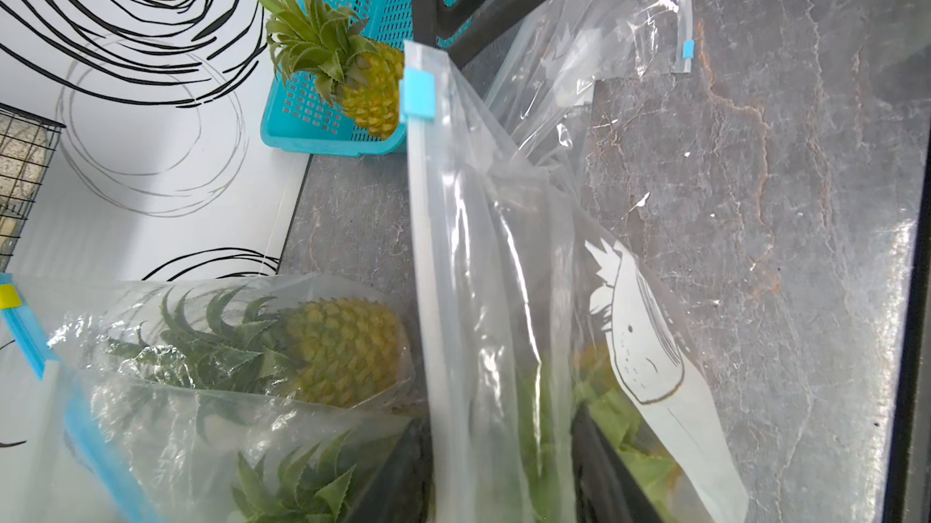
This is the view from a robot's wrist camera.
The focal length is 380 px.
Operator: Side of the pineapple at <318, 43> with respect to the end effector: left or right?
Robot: left
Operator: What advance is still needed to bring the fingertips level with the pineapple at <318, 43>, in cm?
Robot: 33.4 cm
